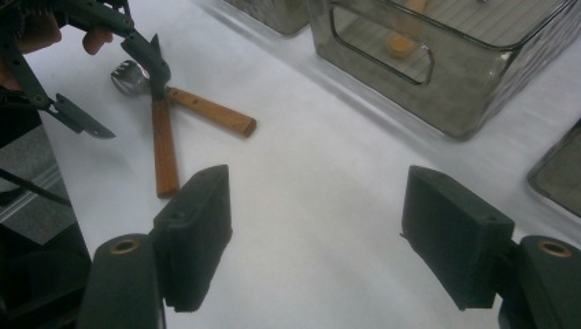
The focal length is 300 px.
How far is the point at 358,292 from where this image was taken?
165 millimetres

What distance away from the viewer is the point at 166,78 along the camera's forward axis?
242 mm

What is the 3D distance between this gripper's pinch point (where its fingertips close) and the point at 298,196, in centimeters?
9.2

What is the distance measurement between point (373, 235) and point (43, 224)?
1.303 m

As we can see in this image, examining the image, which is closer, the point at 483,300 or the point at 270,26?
the point at 483,300

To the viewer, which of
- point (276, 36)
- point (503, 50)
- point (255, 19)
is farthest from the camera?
point (255, 19)

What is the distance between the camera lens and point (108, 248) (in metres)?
0.064

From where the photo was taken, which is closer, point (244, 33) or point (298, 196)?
point (298, 196)

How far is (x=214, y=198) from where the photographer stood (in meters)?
0.082

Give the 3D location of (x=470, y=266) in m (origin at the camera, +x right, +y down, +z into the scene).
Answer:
(0.043, 0.024, 0.070)

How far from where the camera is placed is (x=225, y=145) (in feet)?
0.782

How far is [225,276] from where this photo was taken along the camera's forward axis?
7.33 inches

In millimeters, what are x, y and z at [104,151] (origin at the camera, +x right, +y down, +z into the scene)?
(-167, -12, 267)

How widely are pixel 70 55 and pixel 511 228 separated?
45.7 cm

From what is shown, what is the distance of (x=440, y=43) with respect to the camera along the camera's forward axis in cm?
15.1

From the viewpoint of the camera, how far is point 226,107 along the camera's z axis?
24.6 cm

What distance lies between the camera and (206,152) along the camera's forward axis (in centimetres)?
24.0

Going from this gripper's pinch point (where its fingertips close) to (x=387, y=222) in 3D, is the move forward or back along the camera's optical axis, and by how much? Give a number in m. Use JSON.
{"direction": "forward", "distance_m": 0.068}

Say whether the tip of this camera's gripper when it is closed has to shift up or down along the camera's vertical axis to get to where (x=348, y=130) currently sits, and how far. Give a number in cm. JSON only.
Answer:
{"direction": "up", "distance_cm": 3.1}

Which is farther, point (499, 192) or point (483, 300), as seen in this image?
point (499, 192)

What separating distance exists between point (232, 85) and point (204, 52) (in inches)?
2.55

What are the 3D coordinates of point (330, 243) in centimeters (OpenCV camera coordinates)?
(2.5, 4.8, 18.2)

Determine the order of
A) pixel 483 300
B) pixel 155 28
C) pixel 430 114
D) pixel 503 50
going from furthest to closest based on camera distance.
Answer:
pixel 155 28 > pixel 430 114 > pixel 503 50 > pixel 483 300

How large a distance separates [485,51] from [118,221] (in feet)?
0.840

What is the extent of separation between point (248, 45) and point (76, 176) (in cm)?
19.8

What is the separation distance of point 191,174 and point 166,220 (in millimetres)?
171

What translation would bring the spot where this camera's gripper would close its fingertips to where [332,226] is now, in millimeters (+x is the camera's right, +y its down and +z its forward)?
(18, 32, 75)
